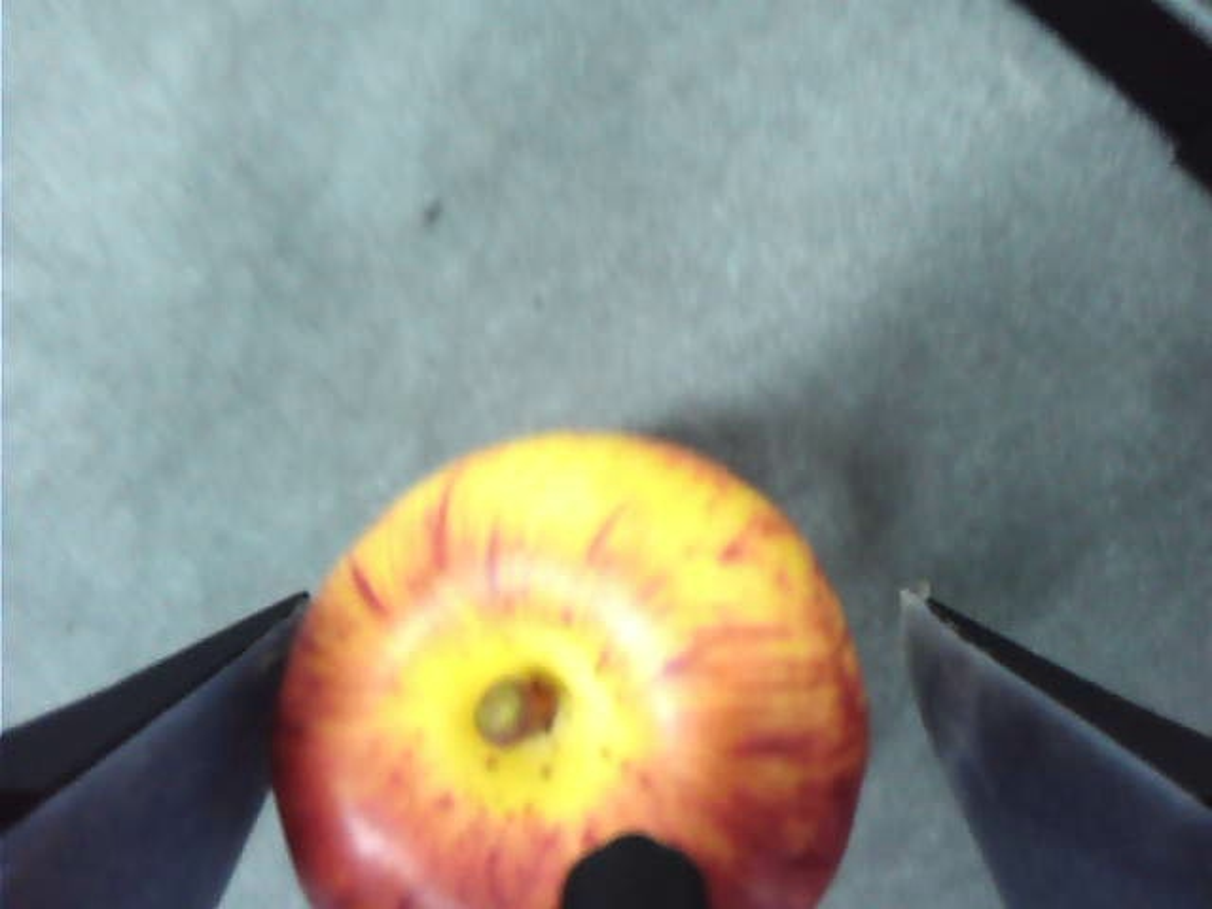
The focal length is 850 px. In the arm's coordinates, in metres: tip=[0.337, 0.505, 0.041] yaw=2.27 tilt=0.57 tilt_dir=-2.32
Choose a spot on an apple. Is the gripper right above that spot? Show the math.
Apple: pixel (570, 671)
Where the gripper would land: (620, 616)
Gap right in the picture ≈ -0.002 m
Gap up in the picture ≈ -0.006 m
Picture right, in the arm's axes = (cos(yaw), sin(yaw)) = (cos(2.27), sin(2.27)) = (-0.644, 0.765)
Picture up, in the arm's axes = (-sin(yaw), cos(yaw)) = (-0.765, -0.644)
Move = gap right × picture right + gap up × picture up = -0.002 × (-0.644, 0.765) + (-0.006) × (-0.765, -0.644) = (0.006, 0.002) m
Target = tip + move = (0.337, 0.505) + (0.006, 0.002) = (0.343, 0.507) m
Length of the move = √(0.006² + 0.002²) = 0.006 m
Lined up (within 0.02 m)? 0.006 < 0.02, so yes
